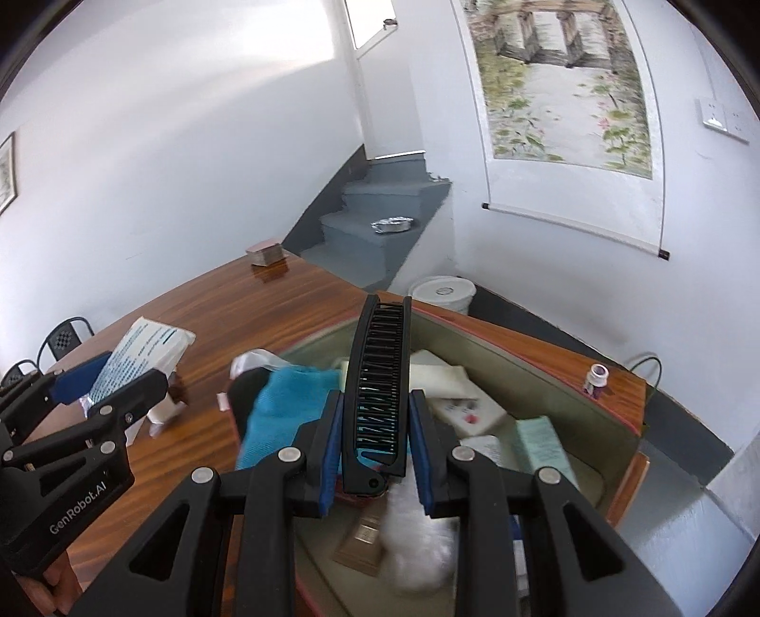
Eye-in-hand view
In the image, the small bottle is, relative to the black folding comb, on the right.
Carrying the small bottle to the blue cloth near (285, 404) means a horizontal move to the left in the frame.
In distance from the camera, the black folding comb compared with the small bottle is closer.
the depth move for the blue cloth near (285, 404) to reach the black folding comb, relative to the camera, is closer
